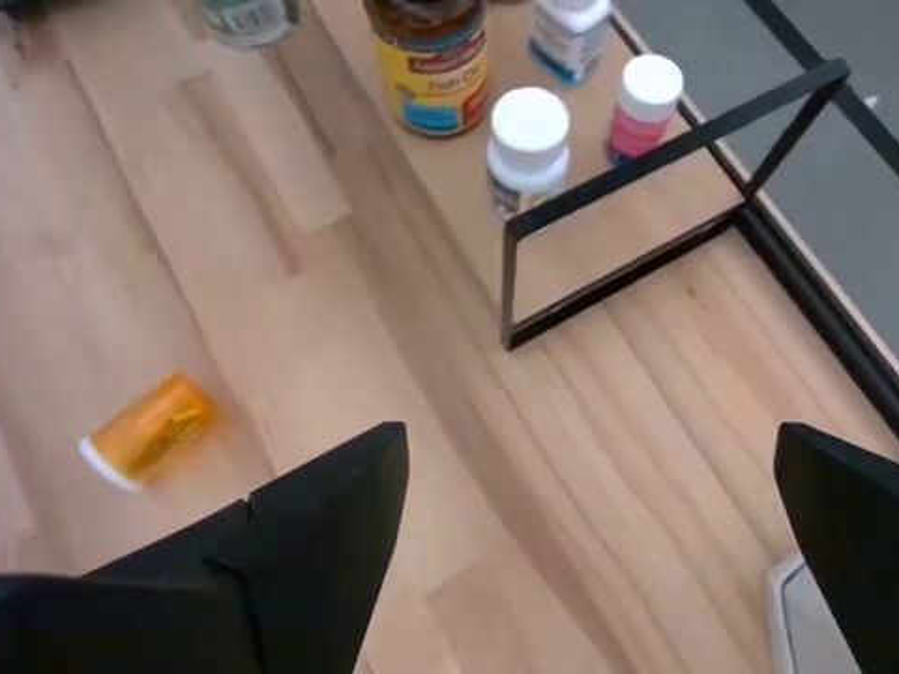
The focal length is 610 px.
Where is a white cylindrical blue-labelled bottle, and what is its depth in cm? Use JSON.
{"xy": [574, 34], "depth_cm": 41.5}
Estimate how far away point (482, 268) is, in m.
0.413
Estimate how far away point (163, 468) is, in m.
0.400
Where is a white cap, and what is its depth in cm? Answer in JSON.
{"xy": [532, 120], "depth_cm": 34.0}
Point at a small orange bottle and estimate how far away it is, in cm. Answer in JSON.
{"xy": [165, 420], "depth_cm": 37.9}
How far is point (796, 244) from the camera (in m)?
0.480
